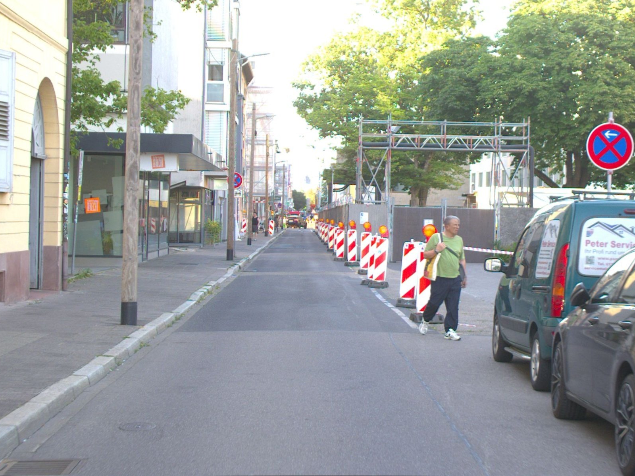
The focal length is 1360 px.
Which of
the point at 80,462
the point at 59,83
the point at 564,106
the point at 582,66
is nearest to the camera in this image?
the point at 80,462

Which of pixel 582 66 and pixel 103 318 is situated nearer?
pixel 103 318

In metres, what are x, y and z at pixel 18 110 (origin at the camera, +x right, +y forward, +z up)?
(-4.34, 19.75, 1.85)

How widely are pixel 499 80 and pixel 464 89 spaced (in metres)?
2.46

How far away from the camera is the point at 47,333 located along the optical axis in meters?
16.5

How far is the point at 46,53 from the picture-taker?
2219cm

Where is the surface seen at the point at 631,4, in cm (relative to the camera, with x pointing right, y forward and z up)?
(1691, 7321, 1248)

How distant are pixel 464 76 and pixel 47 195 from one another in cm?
4986

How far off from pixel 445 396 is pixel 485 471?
3.52 m

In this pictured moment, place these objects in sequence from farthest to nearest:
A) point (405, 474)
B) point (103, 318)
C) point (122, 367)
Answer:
point (103, 318) → point (122, 367) → point (405, 474)

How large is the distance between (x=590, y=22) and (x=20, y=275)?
2216 inches

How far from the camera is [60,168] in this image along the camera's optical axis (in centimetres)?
2479

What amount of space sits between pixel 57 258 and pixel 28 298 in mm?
3649

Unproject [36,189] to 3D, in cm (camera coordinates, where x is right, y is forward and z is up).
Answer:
(-449, 2174, 78)

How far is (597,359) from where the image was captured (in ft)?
31.5

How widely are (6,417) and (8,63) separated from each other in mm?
10722

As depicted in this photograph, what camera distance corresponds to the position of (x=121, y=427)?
10030 mm

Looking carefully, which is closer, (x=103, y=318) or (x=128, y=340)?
(x=128, y=340)

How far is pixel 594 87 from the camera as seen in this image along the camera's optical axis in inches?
2709

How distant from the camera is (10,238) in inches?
785

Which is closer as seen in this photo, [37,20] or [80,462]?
[80,462]

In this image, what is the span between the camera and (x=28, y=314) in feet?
61.9

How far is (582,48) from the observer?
70.1 meters
